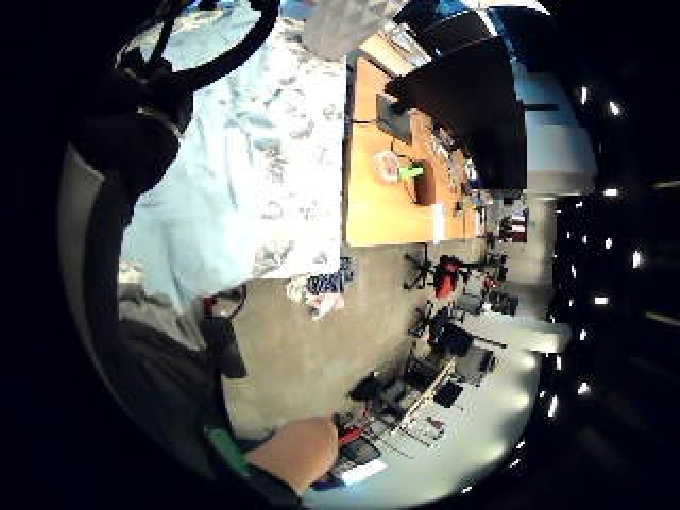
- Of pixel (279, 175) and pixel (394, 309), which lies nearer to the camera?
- Pixel (279, 175)
